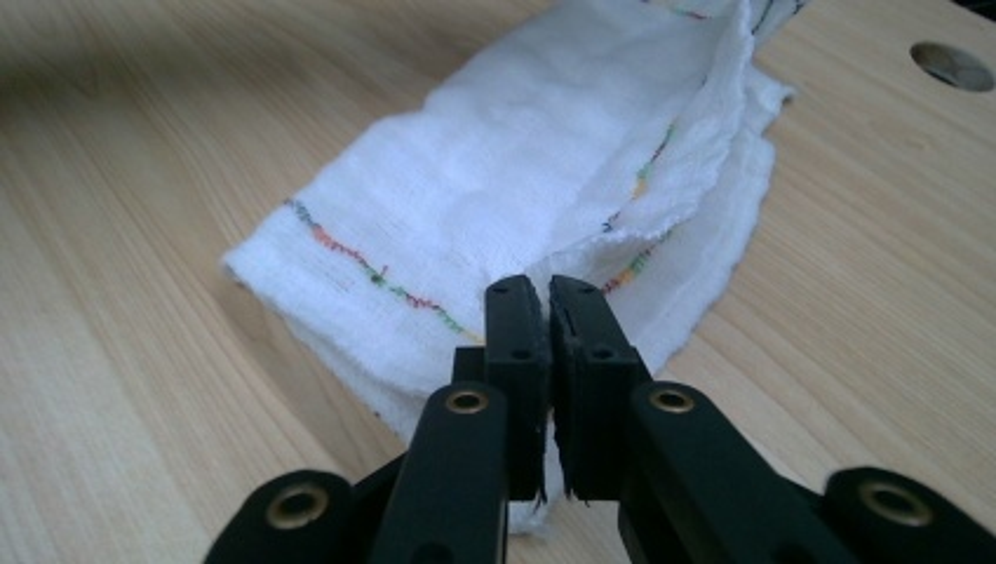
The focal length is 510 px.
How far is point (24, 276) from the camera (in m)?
0.16
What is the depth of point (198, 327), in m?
0.16
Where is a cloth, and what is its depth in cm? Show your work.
Pixel: (576, 165)
Edges: (458, 73), (685, 336)
Apparent size = sqrt((685 - 458)**2 + (336 - 73)**2) = 347 px
Actual size ~ 14.0 cm
Distance = focal length * actual size / apparent size = 510 * 14.0 / 347 = 20.6 cm
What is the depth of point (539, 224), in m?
0.18
